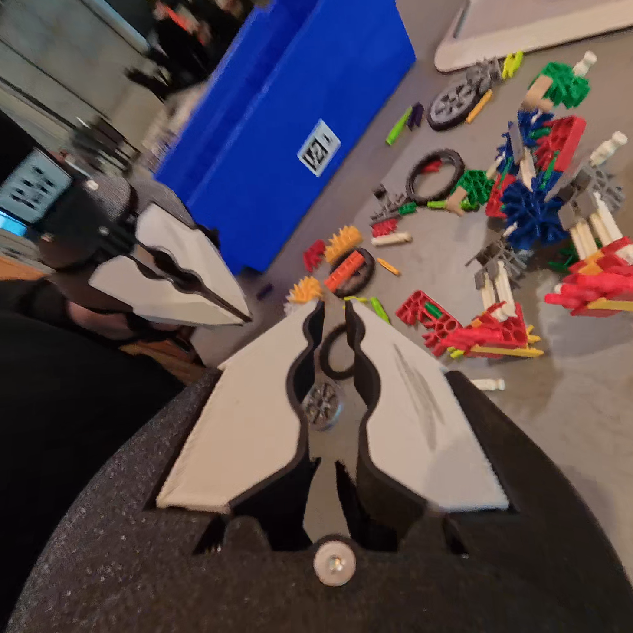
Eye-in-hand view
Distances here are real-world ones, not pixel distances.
The vector from point [462, 122] to point [513, 136] has a length of 91 millimeters.
The actual distance between point [555, 516] and point [584, 451] is close to 115 millimeters.
From the lens, point [462, 122] is about 277 millimeters away.
Of the pair point [228, 478] and point [584, 451], the one farther out is point [584, 451].
The z-distance from the camera to point [555, 516] is 57 millimeters.
Along the camera's viewing axis, point [513, 136] is 200 millimeters out.
